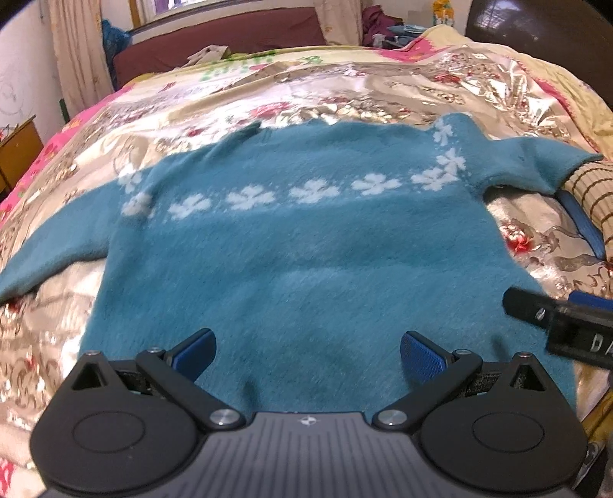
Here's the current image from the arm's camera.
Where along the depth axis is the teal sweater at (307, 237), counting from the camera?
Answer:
255 mm
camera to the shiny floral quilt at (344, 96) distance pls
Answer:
523 mm
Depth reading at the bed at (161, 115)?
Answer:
508 mm
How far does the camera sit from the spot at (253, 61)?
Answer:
916 mm
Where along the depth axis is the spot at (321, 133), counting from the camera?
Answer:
376 mm
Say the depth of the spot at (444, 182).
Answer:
298 mm
